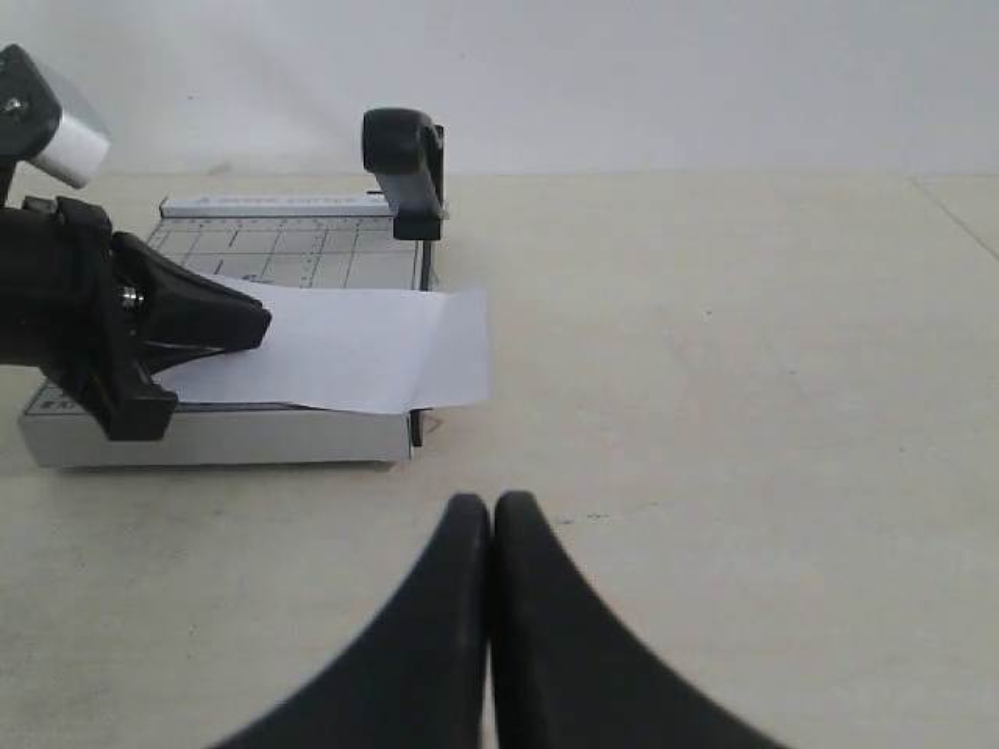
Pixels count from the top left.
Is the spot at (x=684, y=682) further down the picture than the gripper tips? yes
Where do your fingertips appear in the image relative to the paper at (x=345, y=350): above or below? below
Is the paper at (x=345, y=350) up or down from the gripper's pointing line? down
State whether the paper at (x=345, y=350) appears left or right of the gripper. left
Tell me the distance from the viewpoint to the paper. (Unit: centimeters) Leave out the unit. 39.7
